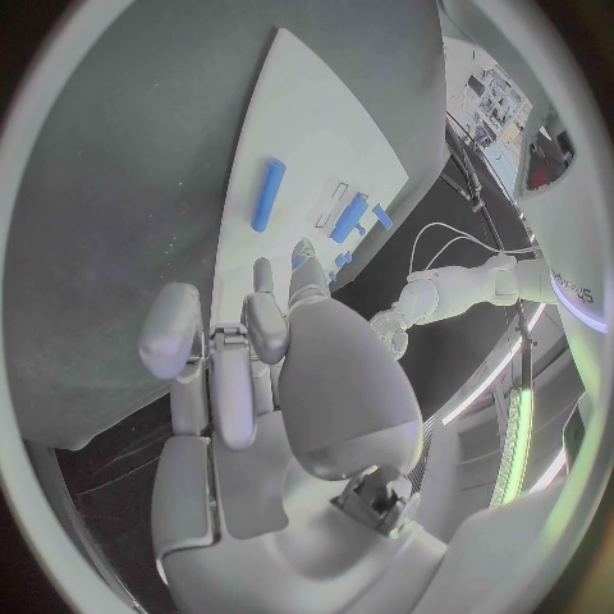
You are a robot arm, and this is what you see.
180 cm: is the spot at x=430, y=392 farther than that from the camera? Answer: no
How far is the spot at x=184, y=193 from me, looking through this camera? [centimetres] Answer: ~9.1 cm
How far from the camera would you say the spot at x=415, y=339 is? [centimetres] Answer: ~93.5 cm
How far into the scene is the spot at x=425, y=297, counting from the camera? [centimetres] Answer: ~35.5 cm
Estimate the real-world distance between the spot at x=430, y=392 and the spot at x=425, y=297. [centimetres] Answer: ~92.4 cm
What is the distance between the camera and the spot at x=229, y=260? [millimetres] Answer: ~165 mm
